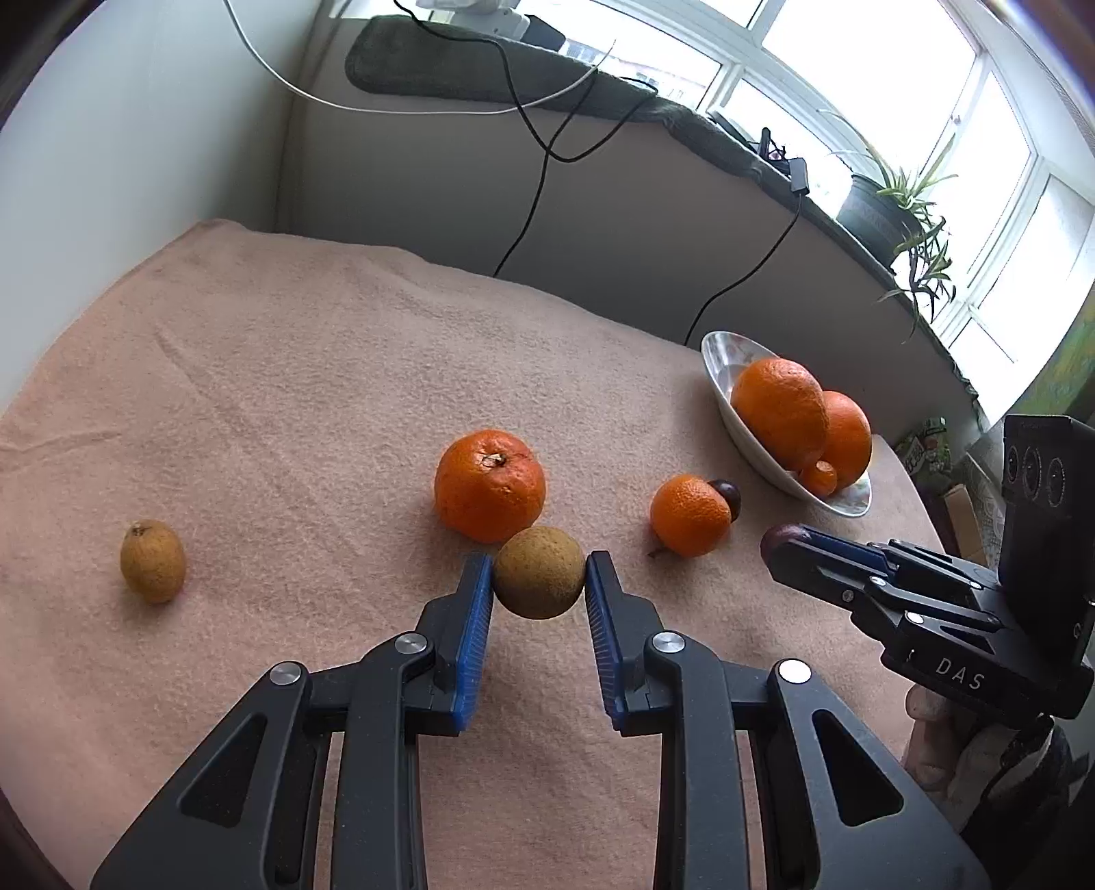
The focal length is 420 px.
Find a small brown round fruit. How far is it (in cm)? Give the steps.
Location: (541, 563)
Endpoints: (535, 619), (541, 525)
Span in the image = √((541 - 535)² + (619 - 525)²) = 94 px
True span ≈ 2.6 cm
Depth = focal length × true span / span in the image = 420 × 2.6 / 94 = 11.6 cm
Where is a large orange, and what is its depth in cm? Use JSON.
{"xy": [488, 483], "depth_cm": 13.6}
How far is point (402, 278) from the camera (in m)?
0.243
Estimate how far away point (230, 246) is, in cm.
20.4
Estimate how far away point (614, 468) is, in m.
0.204
